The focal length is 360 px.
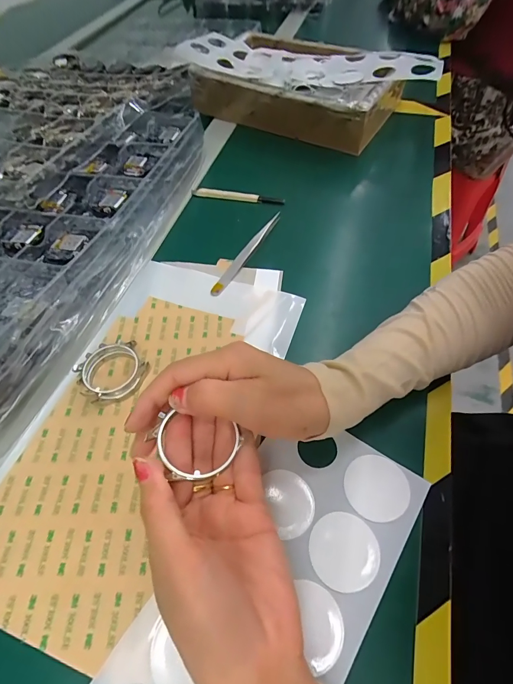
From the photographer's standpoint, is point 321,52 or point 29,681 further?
point 321,52

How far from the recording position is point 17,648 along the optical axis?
0.671 feet

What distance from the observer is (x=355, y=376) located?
216 mm

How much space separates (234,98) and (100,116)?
0.19 m

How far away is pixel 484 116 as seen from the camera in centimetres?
89.9

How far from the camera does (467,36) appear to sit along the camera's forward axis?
0.73 m

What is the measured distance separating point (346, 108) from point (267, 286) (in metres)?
0.26

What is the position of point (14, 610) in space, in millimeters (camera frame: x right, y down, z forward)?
(-146, 162, 215)

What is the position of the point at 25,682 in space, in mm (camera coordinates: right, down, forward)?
(-128, 188, 197)

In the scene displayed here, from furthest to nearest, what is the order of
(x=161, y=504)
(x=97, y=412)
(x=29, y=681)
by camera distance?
(x=97, y=412) → (x=29, y=681) → (x=161, y=504)

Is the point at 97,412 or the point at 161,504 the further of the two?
the point at 97,412

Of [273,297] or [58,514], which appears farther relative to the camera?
[273,297]

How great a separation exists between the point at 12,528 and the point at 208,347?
0.19 metres

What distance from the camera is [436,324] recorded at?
245mm

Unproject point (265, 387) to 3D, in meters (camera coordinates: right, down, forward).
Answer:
(0.005, 0.025, 0.193)

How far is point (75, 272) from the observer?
322mm

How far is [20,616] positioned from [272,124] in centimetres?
58.0

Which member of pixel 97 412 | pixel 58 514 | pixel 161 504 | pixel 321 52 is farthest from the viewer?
pixel 321 52

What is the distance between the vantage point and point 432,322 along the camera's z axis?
24.6cm

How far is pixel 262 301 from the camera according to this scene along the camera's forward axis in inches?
13.30

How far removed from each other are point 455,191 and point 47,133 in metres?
1.12

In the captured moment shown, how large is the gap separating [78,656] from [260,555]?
0.405ft

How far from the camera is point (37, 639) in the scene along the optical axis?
0.21 meters
